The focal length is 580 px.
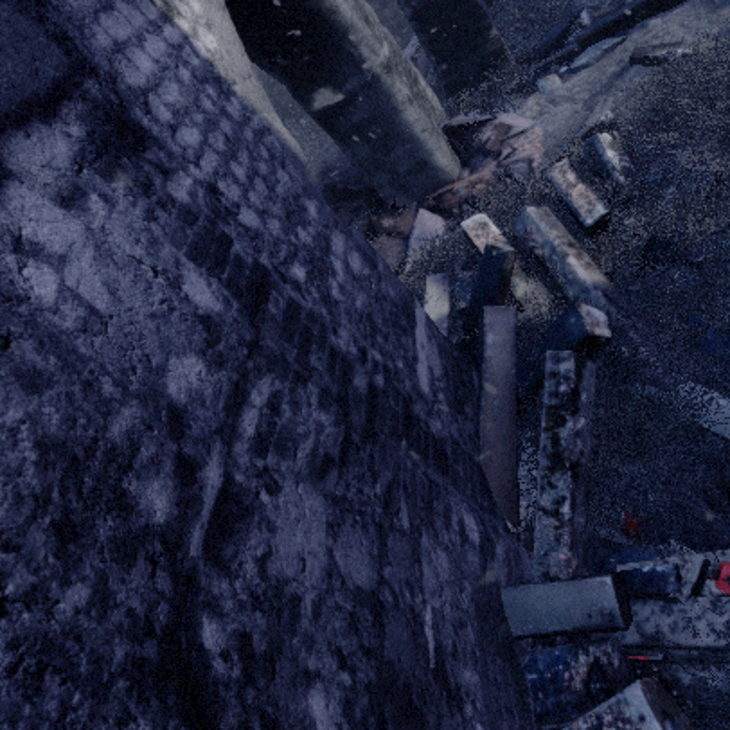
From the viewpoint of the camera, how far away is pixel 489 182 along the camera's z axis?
5.18m

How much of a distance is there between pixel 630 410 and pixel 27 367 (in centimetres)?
267

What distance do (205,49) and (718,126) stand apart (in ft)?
11.2

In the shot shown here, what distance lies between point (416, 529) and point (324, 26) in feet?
14.2

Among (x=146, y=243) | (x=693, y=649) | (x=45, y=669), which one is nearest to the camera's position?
(x=45, y=669)

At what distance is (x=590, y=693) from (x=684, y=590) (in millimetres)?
614

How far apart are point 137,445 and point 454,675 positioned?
1518 millimetres

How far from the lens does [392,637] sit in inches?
79.4

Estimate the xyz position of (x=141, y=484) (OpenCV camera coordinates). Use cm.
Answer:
(-50, 26, 145)

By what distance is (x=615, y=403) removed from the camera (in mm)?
2993

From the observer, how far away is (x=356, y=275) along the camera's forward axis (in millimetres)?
2828

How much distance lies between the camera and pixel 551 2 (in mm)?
6550

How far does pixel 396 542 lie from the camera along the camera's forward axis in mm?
2299

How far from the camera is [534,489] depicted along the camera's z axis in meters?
3.27

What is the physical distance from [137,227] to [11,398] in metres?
0.69

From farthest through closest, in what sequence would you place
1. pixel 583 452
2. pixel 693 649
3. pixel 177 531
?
pixel 583 452, pixel 693 649, pixel 177 531

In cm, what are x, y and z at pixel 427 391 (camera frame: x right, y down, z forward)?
(34, 12, 301)

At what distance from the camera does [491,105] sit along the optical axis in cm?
636

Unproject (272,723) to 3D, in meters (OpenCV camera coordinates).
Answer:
(-0.20, 0.82, 1.48)

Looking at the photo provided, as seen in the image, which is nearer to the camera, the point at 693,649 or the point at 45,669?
the point at 45,669

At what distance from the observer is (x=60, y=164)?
1622 mm

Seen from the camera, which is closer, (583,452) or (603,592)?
(603,592)

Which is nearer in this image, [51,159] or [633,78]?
[51,159]
